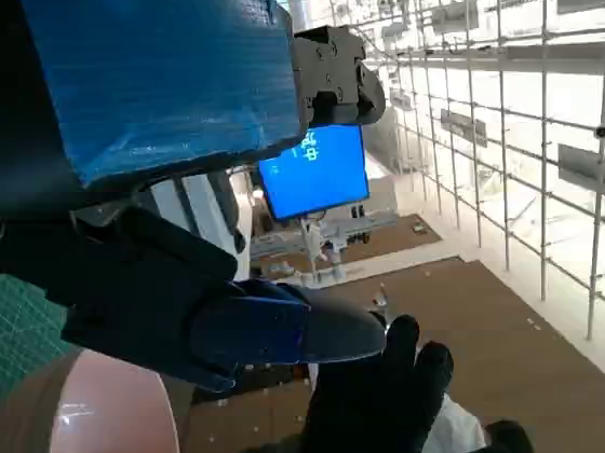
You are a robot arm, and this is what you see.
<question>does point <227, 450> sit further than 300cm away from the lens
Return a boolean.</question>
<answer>false</answer>
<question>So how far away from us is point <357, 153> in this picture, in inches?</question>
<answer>approximately 53.4in</answer>
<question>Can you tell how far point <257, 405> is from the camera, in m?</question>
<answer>approximately 2.596m</answer>
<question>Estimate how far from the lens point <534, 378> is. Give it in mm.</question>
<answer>approximately 2526mm</answer>
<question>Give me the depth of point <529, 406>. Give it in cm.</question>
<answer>approximately 236.6cm</answer>
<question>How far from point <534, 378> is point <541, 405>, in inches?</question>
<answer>approximately 8.0in</answer>
